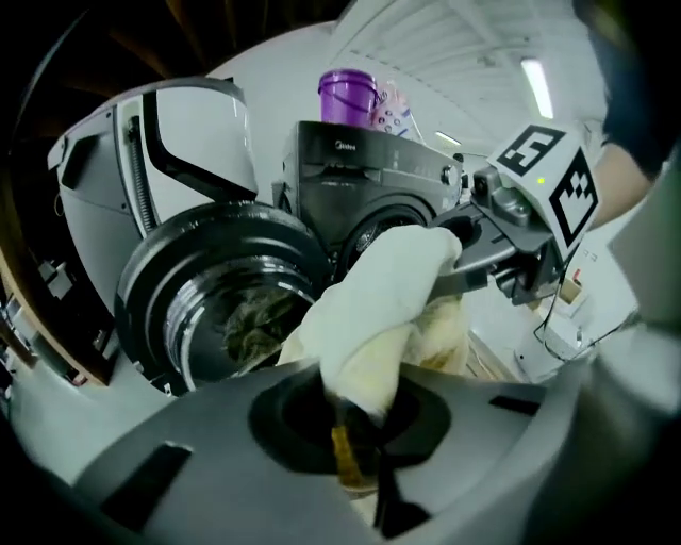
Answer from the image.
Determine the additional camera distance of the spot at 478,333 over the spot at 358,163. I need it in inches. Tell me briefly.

Roughly 28.3 inches farther from the camera.

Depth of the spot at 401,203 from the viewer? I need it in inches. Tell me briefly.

Somewhere near 16.9 inches.

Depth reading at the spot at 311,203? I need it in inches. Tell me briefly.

Maybe 13.8 inches.

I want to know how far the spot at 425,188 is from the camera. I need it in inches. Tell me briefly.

Its depth is about 16.3 inches.

